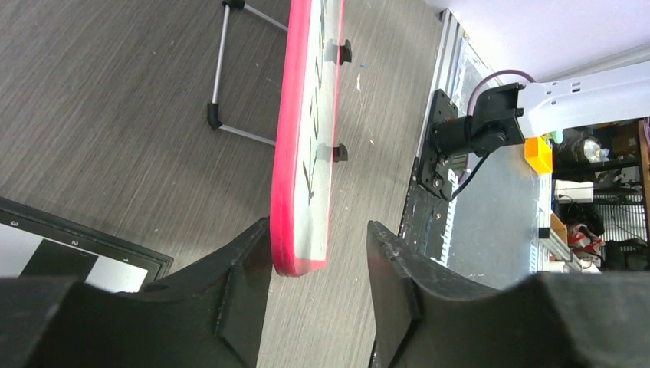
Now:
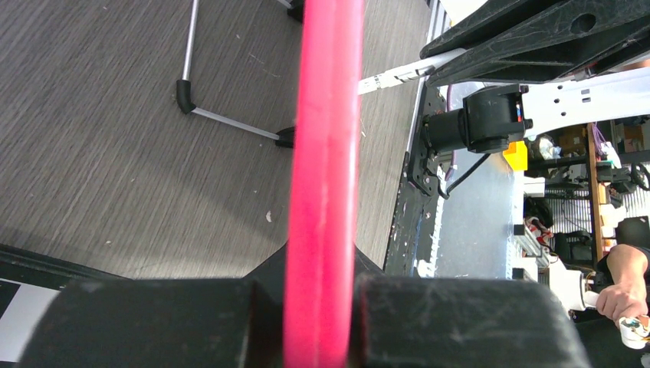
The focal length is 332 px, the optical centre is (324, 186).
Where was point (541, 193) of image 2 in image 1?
[589, 199]
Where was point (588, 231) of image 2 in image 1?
[643, 239]
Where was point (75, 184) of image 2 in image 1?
[133, 186]
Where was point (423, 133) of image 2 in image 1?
[433, 140]
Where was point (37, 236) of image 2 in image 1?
[107, 224]
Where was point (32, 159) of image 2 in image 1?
[105, 167]
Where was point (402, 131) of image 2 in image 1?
[412, 138]
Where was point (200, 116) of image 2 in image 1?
[226, 132]
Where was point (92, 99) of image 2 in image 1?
[145, 122]
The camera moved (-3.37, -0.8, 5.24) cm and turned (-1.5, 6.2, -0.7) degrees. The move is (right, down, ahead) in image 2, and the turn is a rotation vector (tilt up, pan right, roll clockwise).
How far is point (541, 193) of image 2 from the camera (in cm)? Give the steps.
In image 1: (589, 199)
Lens distortion: small
Without the rotation = (589, 199) rotated by (1.5, -6.2, 0.7) degrees = (534, 192)
Parallax in x = 534 - 541 = -7 px, too small to triangulate
Depth ~ 332.0 cm
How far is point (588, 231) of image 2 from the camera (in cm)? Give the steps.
In image 1: (643, 239)
Lens distortion: small
Without the rotation = (643, 239) rotated by (1.5, -6.2, 0.7) degrees = (579, 229)
Parallax in x = 579 - 588 = -9 px, too small to triangulate
Depth ~ 298.3 cm
